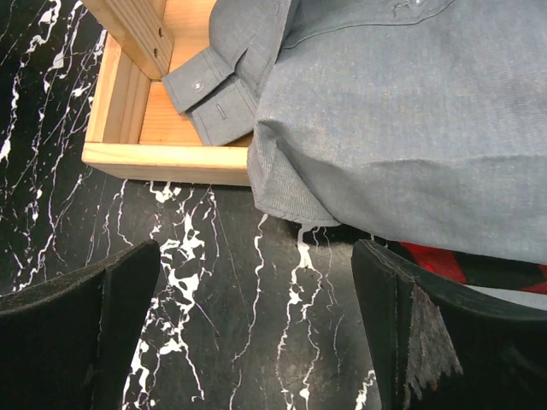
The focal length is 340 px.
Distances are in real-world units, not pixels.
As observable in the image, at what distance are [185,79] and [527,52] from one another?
0.25 metres

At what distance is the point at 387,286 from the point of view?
10.6cm

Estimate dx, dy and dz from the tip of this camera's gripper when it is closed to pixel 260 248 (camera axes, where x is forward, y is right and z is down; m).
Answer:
(0.123, -0.003, 0.016)

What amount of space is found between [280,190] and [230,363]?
0.501 ft

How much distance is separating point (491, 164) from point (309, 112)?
0.292 feet

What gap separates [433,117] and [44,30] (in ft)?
1.35

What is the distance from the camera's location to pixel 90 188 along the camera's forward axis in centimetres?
31.5

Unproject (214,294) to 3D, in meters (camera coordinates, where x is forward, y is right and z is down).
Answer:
(0.273, -0.049, 0.070)

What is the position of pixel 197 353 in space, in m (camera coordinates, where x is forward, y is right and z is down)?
(0.266, -0.061, 0.116)

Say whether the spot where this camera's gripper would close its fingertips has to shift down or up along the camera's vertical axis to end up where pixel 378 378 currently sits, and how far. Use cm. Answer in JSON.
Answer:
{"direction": "down", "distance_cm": 4.4}

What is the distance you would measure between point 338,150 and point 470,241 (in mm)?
79

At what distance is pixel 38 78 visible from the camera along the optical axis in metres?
0.35

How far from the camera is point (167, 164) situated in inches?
9.61

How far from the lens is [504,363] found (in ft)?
0.19

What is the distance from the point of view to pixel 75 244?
306mm

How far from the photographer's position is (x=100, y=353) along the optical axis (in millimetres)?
97

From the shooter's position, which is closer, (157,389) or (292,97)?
(292,97)

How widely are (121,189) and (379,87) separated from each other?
0.24 m

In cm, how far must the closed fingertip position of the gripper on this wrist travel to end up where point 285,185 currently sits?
5.3

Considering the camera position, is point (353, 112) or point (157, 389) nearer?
point (353, 112)

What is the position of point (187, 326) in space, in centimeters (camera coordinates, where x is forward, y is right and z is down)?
(27.2, -7.0, 9.6)

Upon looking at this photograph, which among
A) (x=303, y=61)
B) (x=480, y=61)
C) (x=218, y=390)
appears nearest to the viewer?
(x=480, y=61)

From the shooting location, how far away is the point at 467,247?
169 mm

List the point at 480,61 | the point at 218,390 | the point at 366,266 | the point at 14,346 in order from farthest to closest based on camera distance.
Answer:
the point at 218,390 → the point at 480,61 → the point at 366,266 → the point at 14,346

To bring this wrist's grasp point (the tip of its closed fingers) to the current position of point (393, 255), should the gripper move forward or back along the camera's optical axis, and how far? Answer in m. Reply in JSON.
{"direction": "back", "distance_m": 0.032}

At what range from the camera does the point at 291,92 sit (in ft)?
0.61

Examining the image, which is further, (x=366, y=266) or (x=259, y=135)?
(x=259, y=135)
